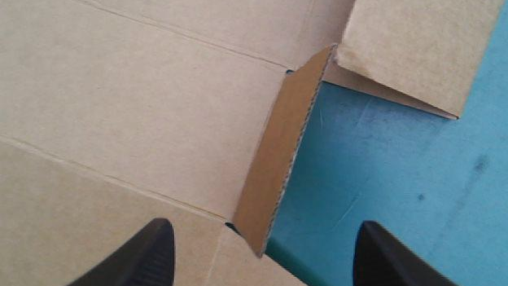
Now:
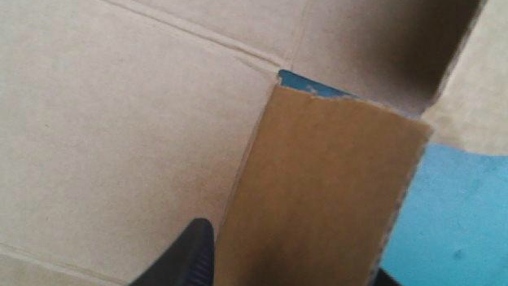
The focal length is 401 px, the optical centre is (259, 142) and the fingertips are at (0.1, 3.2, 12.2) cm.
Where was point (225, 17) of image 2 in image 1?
[254, 41]
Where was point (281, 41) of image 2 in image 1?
[287, 53]
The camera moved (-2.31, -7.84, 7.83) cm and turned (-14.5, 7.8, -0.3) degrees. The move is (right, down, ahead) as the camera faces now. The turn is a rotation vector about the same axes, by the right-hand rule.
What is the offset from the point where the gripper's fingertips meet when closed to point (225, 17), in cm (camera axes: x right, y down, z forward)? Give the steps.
In image 1: (254, 41)
Lens distortion: small
Without the rotation = (254, 41) rotated by (14.5, -7.8, 0.3) degrees = (196, -79)
Parallax in y = -79 − 17 = -96 px
Pixels from centre = -79 − 142 = -221 px
Depth = (focal length × move down − pixels from centre × move ahead) / parallax = (401 × (-7.84) − (-221) × 7.83) / (-96) = (-3143.84 − (-1730.43)) / (-96) = -1413.41 / (-96) = 14.7 cm
Right of the camera = (x − centre x) × depth / focal length = (225 − 259) × 14.7 / 401 = -1.2 cm
Down from the camera = (y − centre y) × depth / focal length = (17 − 142) × 14.7 / 401 = -4.6 cm
Offset = (right, down, depth) − fingertips = (-1.2, -4.6, 14.7) − (0.1, 3.2, 12.2) = (-1.3, -7.8, 2.5) cm
Would the fingertips close on that exact spot? no
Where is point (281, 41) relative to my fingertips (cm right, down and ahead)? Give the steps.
In image 1: (287, 53)
Lens distortion: small
Without the rotation = (287, 53) rotated by (14.5, -7.8, 0.3) degrees = (233, -63)
Parallax in y = -63 − 41 = -104 px
Pixels from centre = -63 − 142 = -205 px
Depth = (focal length × move down − pixels from centre × move ahead) / parallax = (401 × (-7.84) − (-205) × 7.83) / (-104) = (-3143.84 − (-1605.15)) / (-104) = -1538.69 / (-104) = 14.8 cm
Right of the camera = (x − centre x) × depth / focal length = (281 − 259) × 14.8 / 401 = 0.8 cm
Down from the camera = (y − centre y) × depth / focal length = (41 − 142) × 14.8 / 401 = -3.7 cm
Offset = (right, down, depth) − fingertips = (0.8, -3.7, 14.8) − (0.1, 3.2, 12.2) = (0.7, -6.9, 2.6) cm
Would the fingertips close on that exact spot? no
